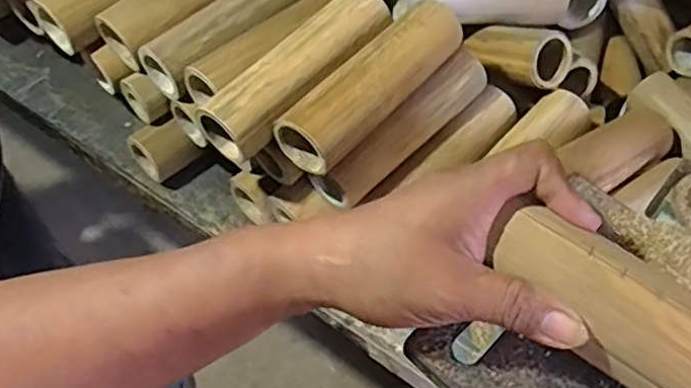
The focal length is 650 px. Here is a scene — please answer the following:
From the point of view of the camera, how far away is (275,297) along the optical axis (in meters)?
0.31

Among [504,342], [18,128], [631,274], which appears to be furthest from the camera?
[18,128]

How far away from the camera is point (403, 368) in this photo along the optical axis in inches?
22.62

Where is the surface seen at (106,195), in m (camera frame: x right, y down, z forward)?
(-0.493, 0.001, 1.367)

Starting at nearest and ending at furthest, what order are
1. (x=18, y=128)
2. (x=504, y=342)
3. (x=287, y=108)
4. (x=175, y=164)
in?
(x=504, y=342)
(x=287, y=108)
(x=175, y=164)
(x=18, y=128)

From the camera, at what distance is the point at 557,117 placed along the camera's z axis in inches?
23.10

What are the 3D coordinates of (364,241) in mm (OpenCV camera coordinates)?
(9, 22, 299)

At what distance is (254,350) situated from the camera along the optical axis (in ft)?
3.67

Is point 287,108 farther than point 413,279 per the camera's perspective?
Yes

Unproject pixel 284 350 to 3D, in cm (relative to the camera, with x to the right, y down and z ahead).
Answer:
(-10.2, 26.5, 111.5)

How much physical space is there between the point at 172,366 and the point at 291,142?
0.22m

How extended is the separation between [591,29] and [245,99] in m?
0.43

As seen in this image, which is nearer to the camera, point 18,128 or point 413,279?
point 413,279

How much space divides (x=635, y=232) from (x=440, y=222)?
0.463ft

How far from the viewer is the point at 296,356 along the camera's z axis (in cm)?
110.7

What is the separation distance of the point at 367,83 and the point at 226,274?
23.1 centimetres

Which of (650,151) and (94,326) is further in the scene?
(650,151)

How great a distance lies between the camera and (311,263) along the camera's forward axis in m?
0.30

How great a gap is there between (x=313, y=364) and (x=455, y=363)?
2.653 ft

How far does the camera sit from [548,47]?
0.60 meters

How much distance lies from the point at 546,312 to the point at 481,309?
28 millimetres

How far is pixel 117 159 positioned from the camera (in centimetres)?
66.7

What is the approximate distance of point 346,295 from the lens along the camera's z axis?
0.30 m
